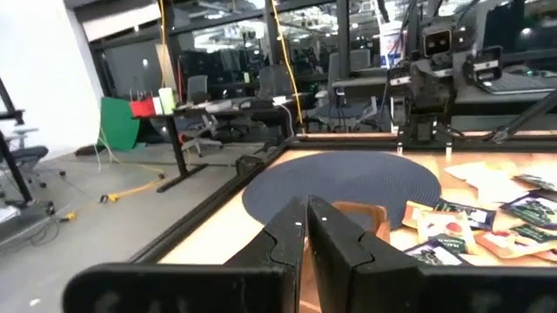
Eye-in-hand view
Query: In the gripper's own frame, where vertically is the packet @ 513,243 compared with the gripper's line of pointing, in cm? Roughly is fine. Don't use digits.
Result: fifteen centimetres down
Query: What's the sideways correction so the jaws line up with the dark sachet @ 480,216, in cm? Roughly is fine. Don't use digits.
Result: twenty-eight centimetres right
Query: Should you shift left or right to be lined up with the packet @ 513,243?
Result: right
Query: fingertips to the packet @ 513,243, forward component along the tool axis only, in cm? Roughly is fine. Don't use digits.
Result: nineteen centimetres
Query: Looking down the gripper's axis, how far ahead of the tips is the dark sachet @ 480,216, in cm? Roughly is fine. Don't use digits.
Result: twenty-six centimetres
